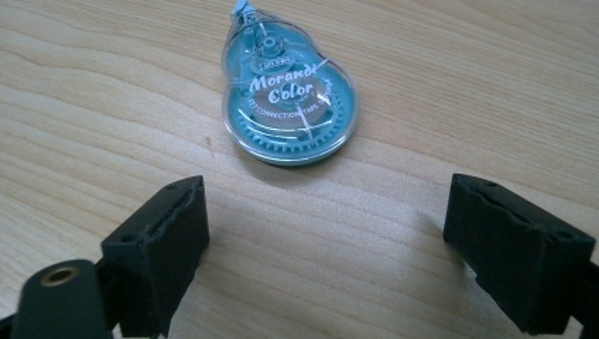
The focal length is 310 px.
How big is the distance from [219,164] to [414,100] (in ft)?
0.282

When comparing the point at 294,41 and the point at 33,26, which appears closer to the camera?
the point at 294,41

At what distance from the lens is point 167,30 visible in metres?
0.154

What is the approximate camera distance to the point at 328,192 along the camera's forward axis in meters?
0.111

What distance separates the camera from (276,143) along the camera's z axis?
0.364 ft

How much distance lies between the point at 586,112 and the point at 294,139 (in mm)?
126

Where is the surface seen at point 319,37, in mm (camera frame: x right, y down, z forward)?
(10, -65, 152)

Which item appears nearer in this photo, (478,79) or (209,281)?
(209,281)

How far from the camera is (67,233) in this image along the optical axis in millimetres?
103

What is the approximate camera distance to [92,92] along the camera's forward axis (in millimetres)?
134

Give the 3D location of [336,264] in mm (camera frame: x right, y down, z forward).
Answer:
(12, 31, 98)

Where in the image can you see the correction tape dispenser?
[290,99]

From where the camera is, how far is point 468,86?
0.136 m

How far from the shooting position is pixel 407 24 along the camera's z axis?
6.19 inches

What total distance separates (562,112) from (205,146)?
15.0cm

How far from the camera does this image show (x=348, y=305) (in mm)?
93

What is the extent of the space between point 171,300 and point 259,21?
0.115 m

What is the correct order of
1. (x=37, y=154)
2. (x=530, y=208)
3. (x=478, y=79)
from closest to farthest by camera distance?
(x=530, y=208) < (x=37, y=154) < (x=478, y=79)
